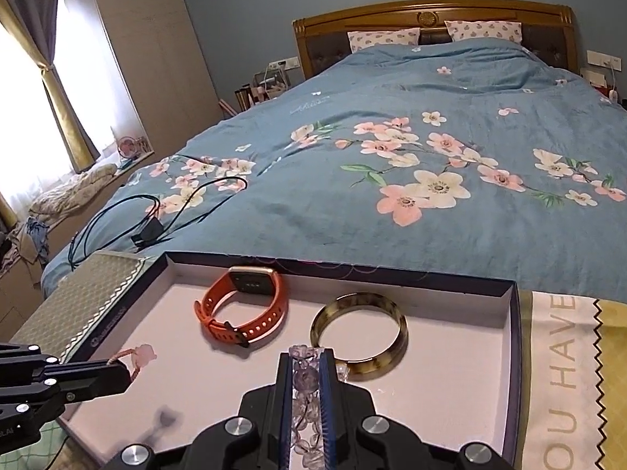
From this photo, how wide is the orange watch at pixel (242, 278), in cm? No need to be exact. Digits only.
7
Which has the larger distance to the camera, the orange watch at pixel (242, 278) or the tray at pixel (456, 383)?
orange watch
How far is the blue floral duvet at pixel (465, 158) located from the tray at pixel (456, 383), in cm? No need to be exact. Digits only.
49
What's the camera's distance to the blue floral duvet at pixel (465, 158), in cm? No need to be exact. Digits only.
52
